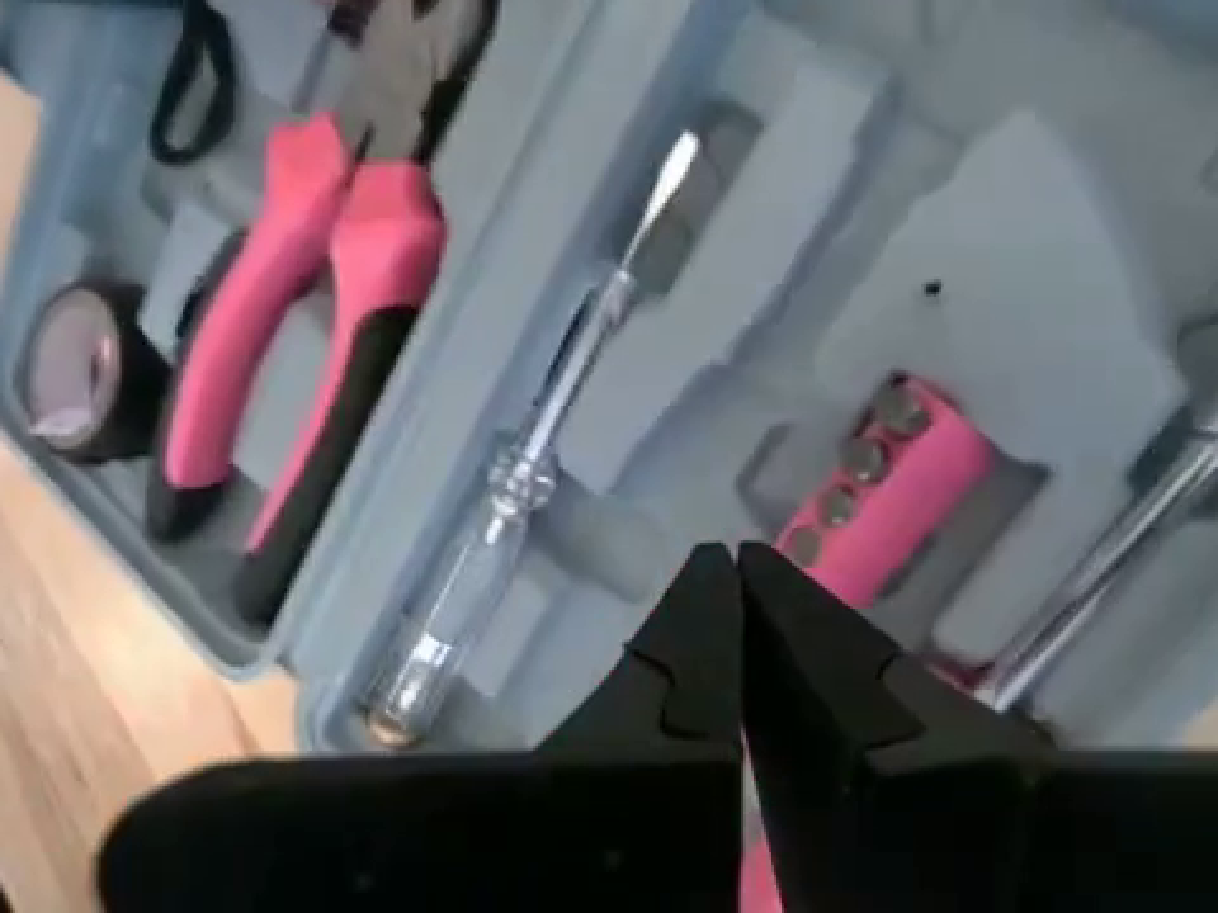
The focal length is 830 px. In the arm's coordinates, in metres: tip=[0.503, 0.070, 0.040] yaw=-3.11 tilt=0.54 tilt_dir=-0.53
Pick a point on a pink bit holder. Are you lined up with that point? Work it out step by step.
Pink bit holder: pixel (886, 483)
Where the gripper would land: (822, 554)
Offset right in the picture ~ 0.010 m
Offset up in the picture ~ 0.013 m
Picture right, in the arm's axes = (cos(yaw), sin(yaw)) = (cos(-3.11), sin(-3.11)) = (-1.000, -0.032)
Picture up, in the arm's axes = (-sin(yaw), cos(yaw)) = (0.032, -1.000)
Move = offset right * picture right + offset up * picture up = 0.010 * (-1.000, -0.032) + 0.013 * (0.032, -1.000) = (-0.010, -0.013) m
New position = tip + move = (0.503, 0.070) + (-0.010, -0.013) = (0.493, 0.057) m
Length of the move = sqrt((-0.010)**2 + (-0.013)**2) = 0.016 m
Lined up (within 0.02 m)? 0.016 < 0.02, so yes
